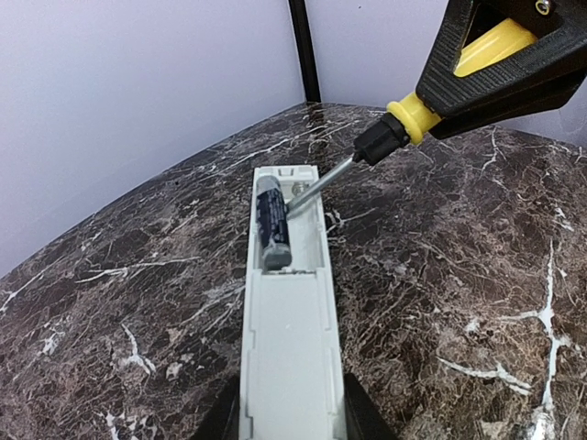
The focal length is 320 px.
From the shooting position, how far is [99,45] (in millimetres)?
412

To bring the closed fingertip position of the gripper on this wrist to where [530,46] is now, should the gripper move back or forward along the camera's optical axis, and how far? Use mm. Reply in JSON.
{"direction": "back", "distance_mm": 18}

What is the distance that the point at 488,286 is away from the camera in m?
0.217

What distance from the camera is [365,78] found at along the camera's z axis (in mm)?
696

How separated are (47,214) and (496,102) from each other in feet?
1.934

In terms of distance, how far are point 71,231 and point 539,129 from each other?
872 mm

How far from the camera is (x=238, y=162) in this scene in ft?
1.661

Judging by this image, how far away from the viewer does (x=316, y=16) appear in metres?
0.679

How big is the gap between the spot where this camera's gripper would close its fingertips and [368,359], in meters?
0.122

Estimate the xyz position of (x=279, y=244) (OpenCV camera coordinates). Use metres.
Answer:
(-0.002, 0.008, 0.109)

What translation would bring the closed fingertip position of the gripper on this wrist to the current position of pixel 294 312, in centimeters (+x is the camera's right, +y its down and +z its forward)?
(0.0, -2.6, 0.1)

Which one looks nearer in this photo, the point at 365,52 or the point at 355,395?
the point at 355,395

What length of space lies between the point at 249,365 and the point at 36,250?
0.540 metres

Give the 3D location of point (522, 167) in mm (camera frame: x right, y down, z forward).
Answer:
(328, -75, 348)

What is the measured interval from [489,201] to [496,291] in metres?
0.137

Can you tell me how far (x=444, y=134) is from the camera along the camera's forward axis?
0.109m

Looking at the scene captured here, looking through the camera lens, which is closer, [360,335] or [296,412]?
[296,412]

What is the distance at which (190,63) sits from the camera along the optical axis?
55.1cm

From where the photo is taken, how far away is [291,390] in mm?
77

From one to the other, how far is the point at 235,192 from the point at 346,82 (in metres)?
0.502

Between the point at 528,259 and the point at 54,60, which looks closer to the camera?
the point at 528,259

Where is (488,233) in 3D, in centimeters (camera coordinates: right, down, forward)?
(19.9, 1.2, 26.6)

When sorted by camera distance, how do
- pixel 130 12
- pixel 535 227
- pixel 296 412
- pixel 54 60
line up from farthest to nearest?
pixel 130 12 → pixel 54 60 → pixel 535 227 → pixel 296 412

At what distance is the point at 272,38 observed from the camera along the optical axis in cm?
67.5

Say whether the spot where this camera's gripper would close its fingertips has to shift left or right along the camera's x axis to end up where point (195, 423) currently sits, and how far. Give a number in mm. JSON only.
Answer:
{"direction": "left", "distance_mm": 62}

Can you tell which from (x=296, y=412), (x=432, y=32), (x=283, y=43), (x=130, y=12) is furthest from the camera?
(x=283, y=43)
